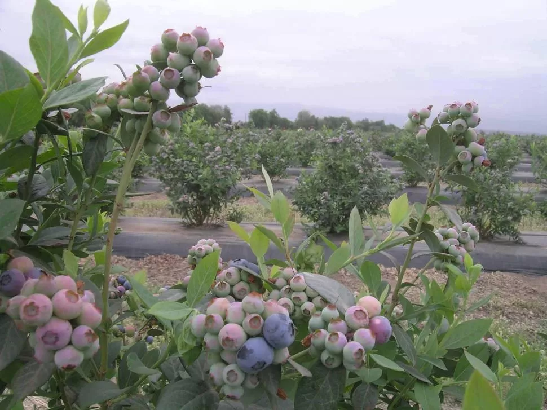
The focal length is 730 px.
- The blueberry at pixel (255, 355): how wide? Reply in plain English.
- About 1.6 cm across.
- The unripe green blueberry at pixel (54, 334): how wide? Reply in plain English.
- About 1.3 cm across.
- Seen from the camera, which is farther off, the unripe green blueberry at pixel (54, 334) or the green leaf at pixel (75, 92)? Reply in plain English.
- I'd go with the green leaf.
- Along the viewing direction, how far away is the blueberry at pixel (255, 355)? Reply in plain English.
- 30.6 cm from the camera.
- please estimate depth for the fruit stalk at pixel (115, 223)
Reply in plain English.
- The camera is 36.8 cm from the fruit stalk at pixel (115, 223).
